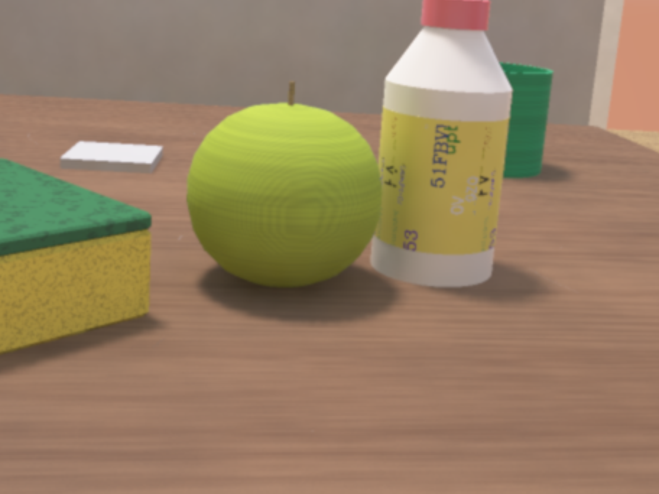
The camera sees the bottle at 442,150 at a depth of 388 millimeters.
Going straight from the tile at 112,158 to the point at 535,127 covers 293 millimeters.
The real-world distance between the point at 237,93 and the bottle at 442,150 is approximately 564 millimeters.
From the viewpoint of this photo, the tile at 112,158 is 583 millimeters away.
Given the point at 344,239 and the point at 237,93, the farther one from the lens is the point at 237,93.
The camera is separated from the point at 236,149 by 356 millimeters.
Going straight from the point at 207,348 to the point at 208,162 covers 79 millimeters.
